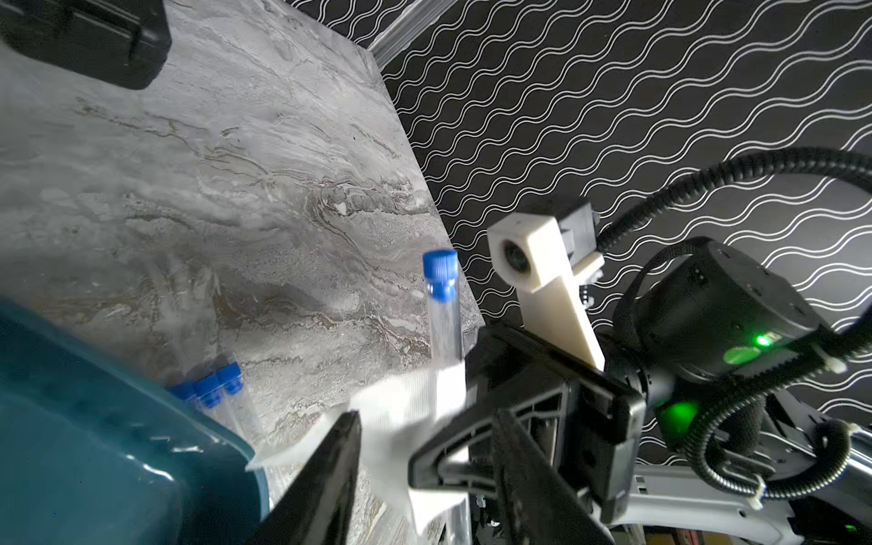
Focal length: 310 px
(1) Measure the sideways offset of the white tissue at (401, 410) from the jaws.
Solution: left: 1.3 cm
(2) Approach-axis distance from fingertips to the white tissue at (401, 410), please.
Solution: 3.3 cm
